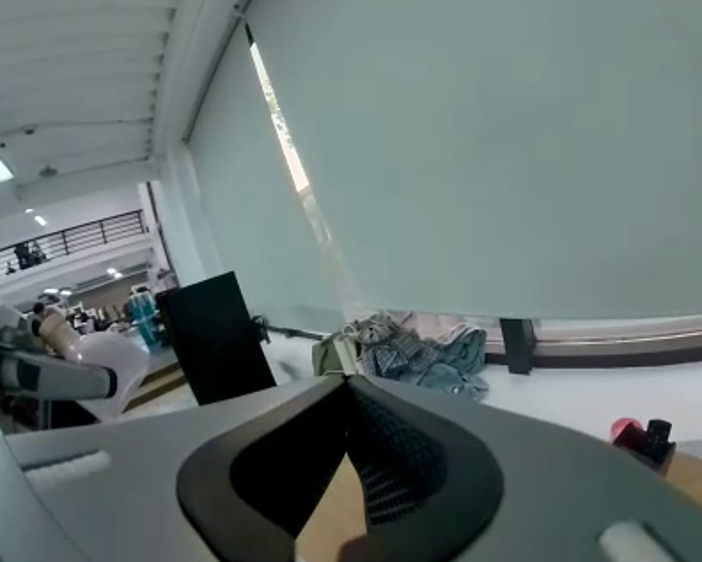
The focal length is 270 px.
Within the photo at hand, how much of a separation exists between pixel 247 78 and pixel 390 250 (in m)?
1.382

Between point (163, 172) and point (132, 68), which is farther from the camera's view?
point (163, 172)

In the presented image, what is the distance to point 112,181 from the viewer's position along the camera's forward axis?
267.9 cm

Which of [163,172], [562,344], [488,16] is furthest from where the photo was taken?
[163,172]

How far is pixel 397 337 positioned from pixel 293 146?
104.4 centimetres

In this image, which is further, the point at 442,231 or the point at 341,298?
the point at 341,298

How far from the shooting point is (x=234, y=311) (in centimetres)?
127.2

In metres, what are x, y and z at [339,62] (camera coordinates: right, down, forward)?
(-0.044, -0.859, 0.852)

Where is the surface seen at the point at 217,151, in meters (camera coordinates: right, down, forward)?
(-1.121, -1.054, 1.916)

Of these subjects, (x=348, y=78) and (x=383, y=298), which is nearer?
(x=348, y=78)

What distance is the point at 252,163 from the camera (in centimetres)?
157.5

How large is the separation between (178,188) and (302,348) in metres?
2.173

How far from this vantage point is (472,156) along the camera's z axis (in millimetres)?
686

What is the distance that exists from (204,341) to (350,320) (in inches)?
29.06

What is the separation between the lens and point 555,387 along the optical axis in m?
0.729

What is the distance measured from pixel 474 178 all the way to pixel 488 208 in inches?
3.89

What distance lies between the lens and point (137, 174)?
2.890 meters

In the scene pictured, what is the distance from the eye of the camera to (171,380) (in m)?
2.790

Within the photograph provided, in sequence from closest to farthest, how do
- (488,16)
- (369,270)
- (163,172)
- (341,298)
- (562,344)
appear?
(488,16), (562,344), (369,270), (341,298), (163,172)

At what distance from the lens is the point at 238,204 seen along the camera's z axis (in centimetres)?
192.3

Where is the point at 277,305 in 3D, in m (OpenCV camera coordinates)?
(-0.562, 0.197, 2.020)

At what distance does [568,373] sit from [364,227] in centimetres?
94.2

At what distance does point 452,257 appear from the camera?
0.872 metres
